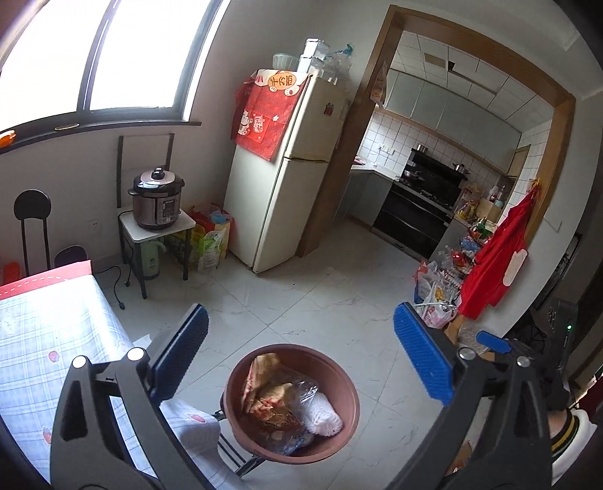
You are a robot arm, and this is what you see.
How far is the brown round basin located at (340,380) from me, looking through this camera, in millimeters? 424 millimeters.
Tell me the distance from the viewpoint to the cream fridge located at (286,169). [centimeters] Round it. 127 centimeters.
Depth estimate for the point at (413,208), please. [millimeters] 2721 millimeters.
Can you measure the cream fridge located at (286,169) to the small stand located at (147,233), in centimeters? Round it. 83 centimeters.
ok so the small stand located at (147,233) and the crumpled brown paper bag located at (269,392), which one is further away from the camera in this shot The small stand.
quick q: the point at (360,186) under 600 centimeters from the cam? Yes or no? Yes.
